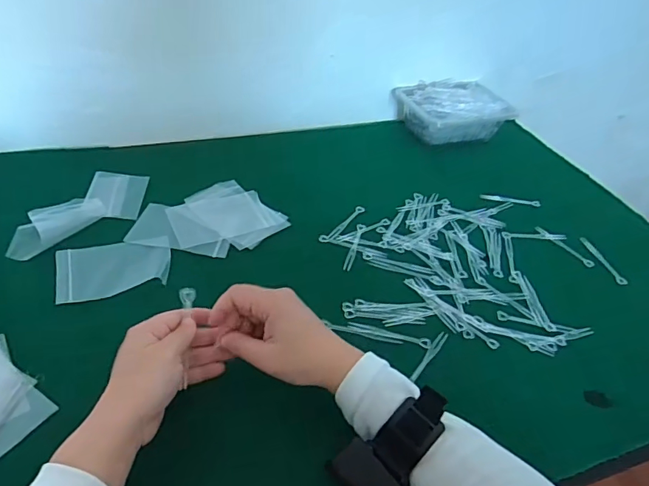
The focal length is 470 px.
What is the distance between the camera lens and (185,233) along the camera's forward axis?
560 mm

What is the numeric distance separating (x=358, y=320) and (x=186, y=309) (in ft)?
0.594

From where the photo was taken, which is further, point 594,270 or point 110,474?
point 594,270

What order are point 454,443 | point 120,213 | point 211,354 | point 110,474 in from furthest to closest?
point 120,213, point 211,354, point 454,443, point 110,474

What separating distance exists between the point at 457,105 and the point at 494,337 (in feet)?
1.323

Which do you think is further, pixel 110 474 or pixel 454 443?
pixel 454 443

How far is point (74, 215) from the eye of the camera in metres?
0.548

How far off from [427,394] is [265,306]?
0.148 metres

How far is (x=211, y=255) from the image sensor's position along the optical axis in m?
0.543

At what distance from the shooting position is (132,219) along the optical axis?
57.4 cm

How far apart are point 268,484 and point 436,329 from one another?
0.781ft

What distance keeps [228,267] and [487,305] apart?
0.293 meters

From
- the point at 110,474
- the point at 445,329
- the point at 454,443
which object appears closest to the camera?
the point at 110,474

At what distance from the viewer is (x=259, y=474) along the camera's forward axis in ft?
1.577

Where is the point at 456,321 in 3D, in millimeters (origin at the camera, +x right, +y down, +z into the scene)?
(142, 85, 510)

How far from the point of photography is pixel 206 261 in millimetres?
537

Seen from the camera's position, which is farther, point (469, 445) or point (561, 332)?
point (561, 332)

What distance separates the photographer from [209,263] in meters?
0.536

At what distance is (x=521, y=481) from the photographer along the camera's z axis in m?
0.334

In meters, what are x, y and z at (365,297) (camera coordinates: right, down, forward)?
(0.045, 0.061, 0.526)

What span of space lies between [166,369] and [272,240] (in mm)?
244

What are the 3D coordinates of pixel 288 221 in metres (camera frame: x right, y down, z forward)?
(-0.045, -0.026, 0.601)

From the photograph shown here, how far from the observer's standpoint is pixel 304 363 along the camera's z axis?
14.84 inches
